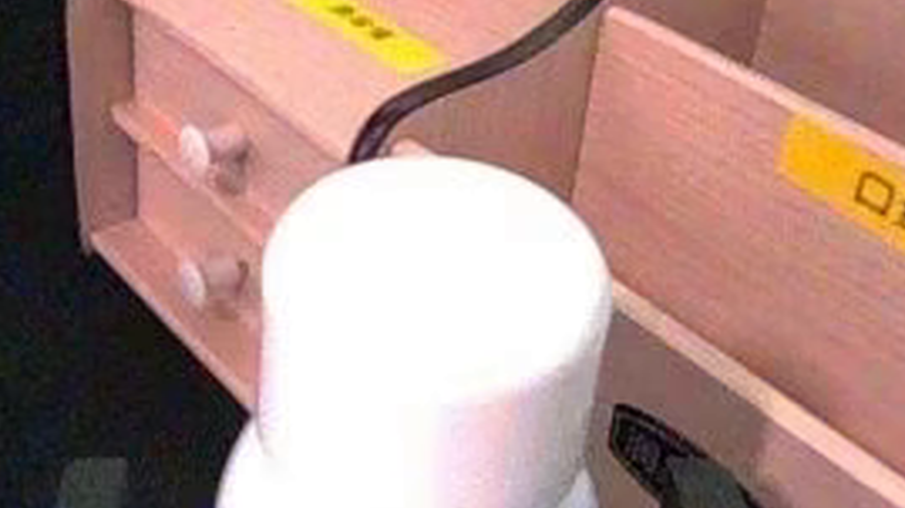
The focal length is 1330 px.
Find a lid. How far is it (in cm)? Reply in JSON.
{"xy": [435, 297], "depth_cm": 12.8}
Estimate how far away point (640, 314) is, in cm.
21.5
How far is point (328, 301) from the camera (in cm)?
12.7
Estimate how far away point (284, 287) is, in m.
0.13
